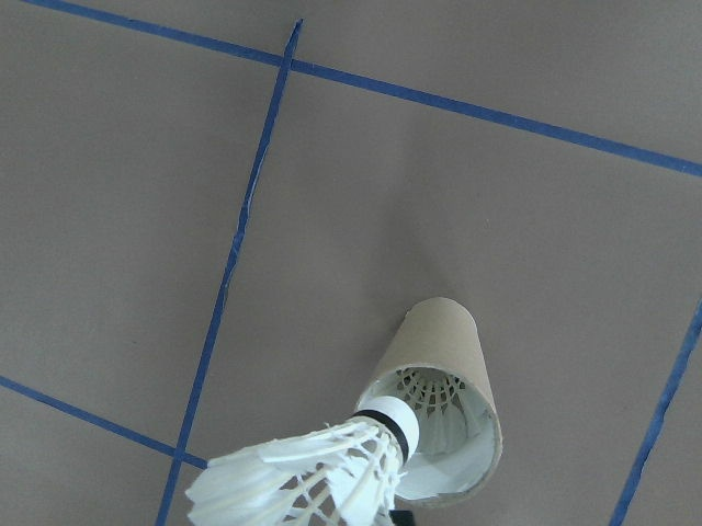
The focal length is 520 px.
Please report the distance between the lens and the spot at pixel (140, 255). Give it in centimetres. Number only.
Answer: 52.0
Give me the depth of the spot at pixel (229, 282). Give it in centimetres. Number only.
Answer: 49.9
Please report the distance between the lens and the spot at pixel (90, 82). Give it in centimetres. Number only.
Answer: 52.9
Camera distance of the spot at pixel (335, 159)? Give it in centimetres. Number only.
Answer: 46.9
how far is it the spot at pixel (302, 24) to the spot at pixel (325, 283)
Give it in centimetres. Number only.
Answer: 23.6
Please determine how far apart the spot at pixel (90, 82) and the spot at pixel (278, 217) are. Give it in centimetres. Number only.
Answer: 24.9
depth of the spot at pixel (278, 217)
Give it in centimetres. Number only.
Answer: 48.5
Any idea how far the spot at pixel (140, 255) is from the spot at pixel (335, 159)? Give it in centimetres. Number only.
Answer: 22.1
